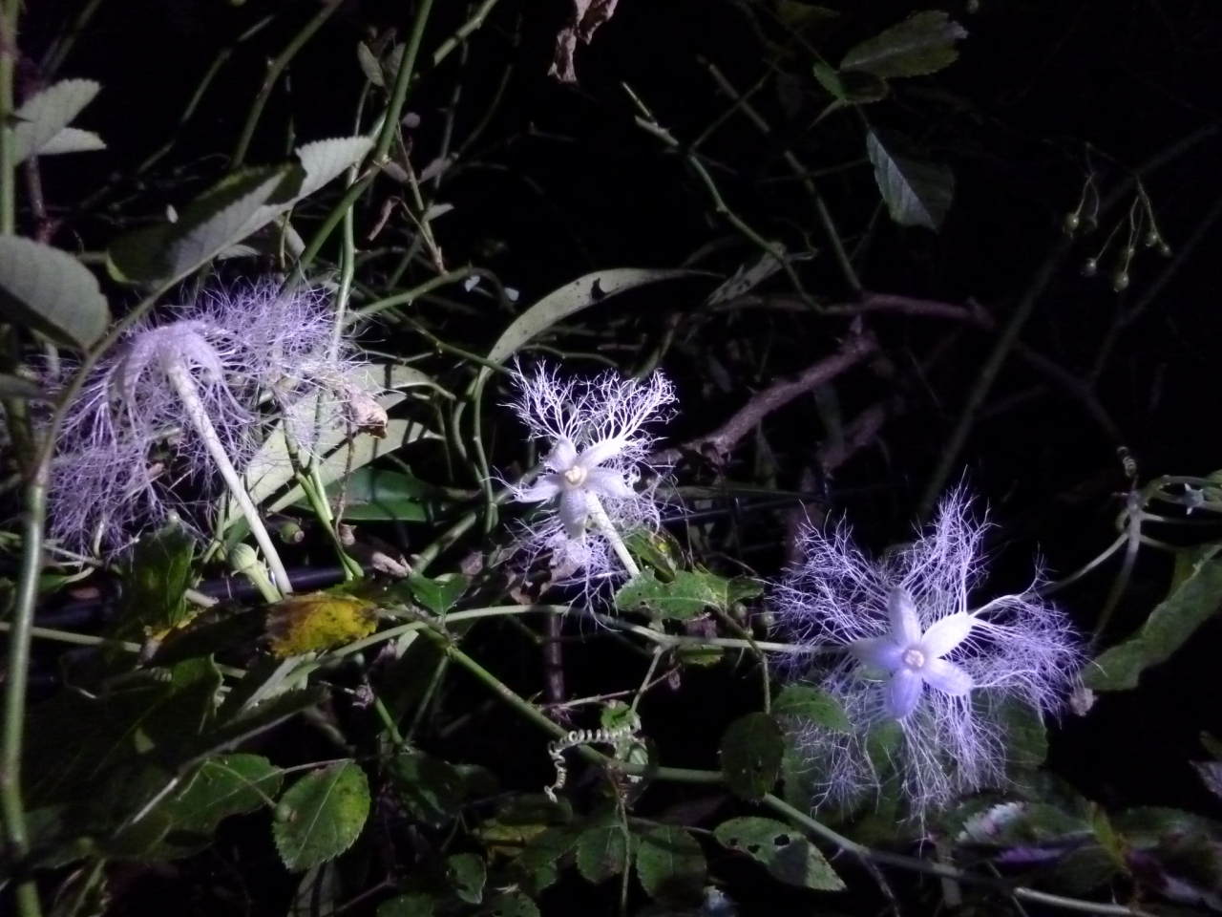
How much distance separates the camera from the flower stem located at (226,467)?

339 millimetres

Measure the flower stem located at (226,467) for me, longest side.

68 millimetres

